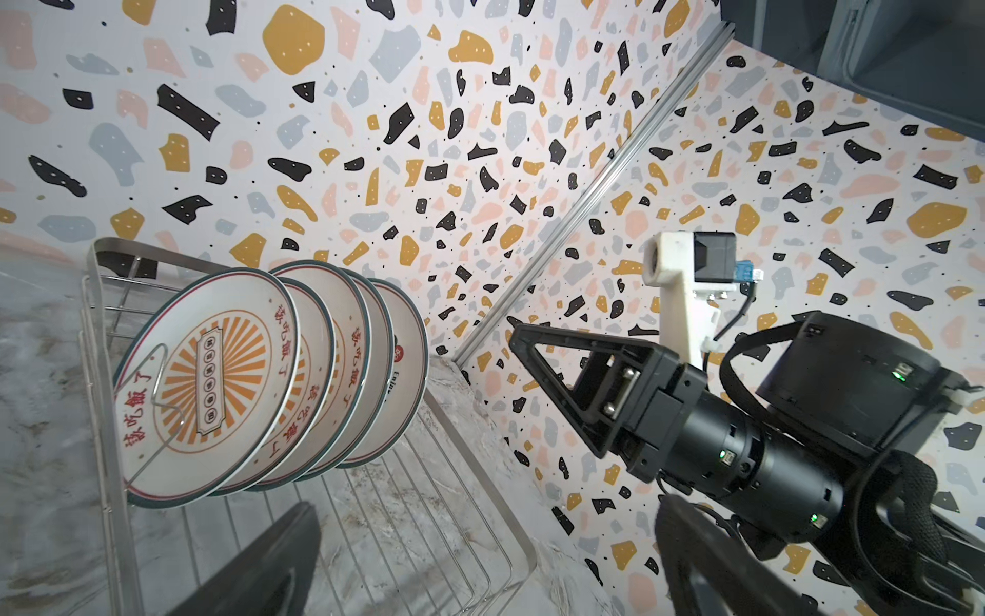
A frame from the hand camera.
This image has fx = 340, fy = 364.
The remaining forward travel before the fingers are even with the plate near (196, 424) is 150 millimeters.
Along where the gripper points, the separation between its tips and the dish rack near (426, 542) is 205 millimeters.
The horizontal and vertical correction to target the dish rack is 71 millimeters left and 323 millimeters down.
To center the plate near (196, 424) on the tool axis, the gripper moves 224 millimeters left and 98 millimeters down.
